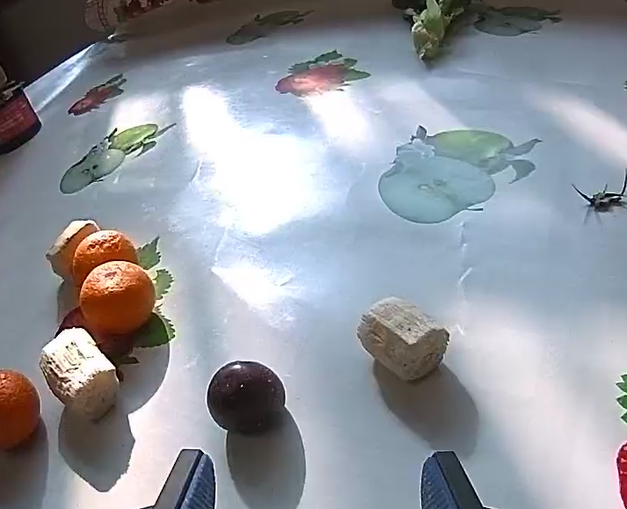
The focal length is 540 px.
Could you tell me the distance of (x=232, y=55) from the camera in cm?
51.0

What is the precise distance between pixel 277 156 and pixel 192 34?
374mm

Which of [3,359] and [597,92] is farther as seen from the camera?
[597,92]

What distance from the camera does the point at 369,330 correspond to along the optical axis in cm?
19.2

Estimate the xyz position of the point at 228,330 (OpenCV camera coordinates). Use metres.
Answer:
(-0.037, 0.033, 0.234)

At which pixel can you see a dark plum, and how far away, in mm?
[244, 396], 182 mm

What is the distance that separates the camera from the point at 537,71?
1.164ft

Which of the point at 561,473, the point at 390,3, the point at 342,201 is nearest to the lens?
the point at 561,473

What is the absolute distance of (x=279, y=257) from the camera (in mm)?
262

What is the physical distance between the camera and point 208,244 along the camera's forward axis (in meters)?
0.284

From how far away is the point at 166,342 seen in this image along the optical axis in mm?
238

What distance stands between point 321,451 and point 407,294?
77 mm

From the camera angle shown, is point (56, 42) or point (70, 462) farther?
point (56, 42)

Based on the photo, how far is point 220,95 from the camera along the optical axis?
1.423 feet

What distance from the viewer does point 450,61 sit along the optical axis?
1.279 ft

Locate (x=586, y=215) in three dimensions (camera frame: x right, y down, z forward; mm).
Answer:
(129, -21, 236)

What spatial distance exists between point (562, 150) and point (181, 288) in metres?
0.218

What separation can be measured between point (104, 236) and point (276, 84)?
21.6 cm
